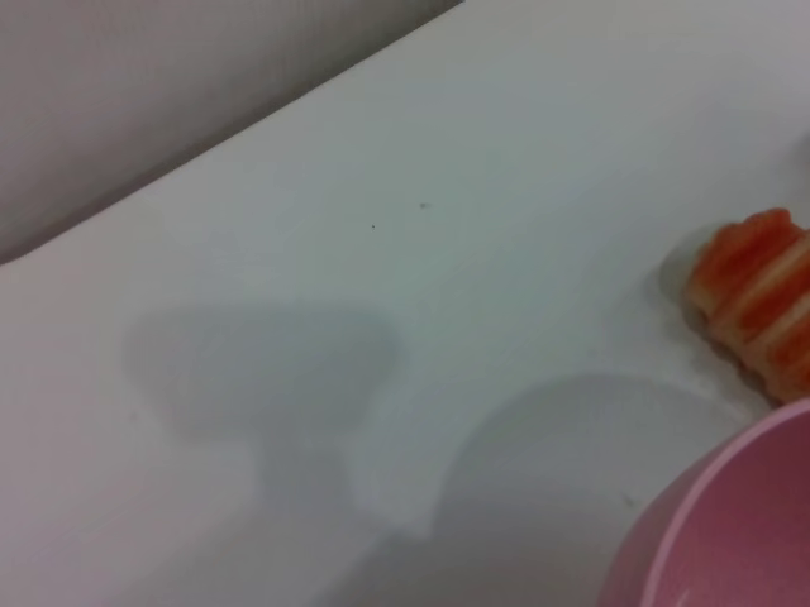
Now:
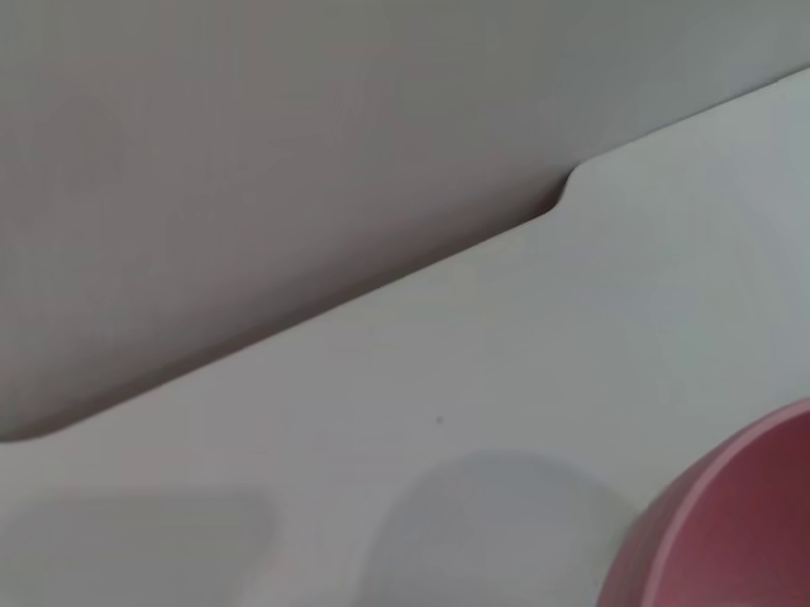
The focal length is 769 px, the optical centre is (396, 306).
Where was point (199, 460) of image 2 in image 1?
[172, 272]
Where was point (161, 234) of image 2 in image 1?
[76, 29]
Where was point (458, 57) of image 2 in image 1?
out of view
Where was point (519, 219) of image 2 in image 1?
out of view
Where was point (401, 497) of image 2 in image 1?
[383, 289]
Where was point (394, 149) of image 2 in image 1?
out of view
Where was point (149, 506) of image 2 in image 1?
[126, 321]
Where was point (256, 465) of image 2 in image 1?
[230, 272]
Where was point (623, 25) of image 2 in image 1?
out of view
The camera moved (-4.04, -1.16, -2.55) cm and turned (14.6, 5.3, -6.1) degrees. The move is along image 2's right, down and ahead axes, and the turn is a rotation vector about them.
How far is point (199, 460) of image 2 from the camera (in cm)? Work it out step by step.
In image 1: (172, 272)
Lens distortion: small
Without the rotation = (172, 272) rotated by (-14.6, -5.3, 6.1) degrees = (82, 443)
Disparity in x = 82 - 199 = -117 px
Pixels from centre = 82 - 396 = -314 px
Depth = (focal length * move right - pixels from centre * move ahead) / disparity = (769 * (-4.04) - (-314) * (-2.55)) / (-117) = (-3106.76 - 800.7) / (-117) = -3907.46 / (-117) = 33.4 cm
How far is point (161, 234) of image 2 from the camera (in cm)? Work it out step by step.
In image 1: (76, 29)
Lens distortion: small
Without the rotation = (76, 29) rotated by (-14.6, -5.3, 6.1) degrees = (33, 194)
Disparity in x = 33 - 161 = -128 px
Pixels from centre = 33 - 396 = -363 px
Depth = (focal length * move right - pixels from centre * move ahead) / disparity = (769 * (-4.04) - (-363) * (-2.55)) / (-128) = (-3106.76 - 925.65) / (-128) = -4032.41 / (-128) = 31.5 cm
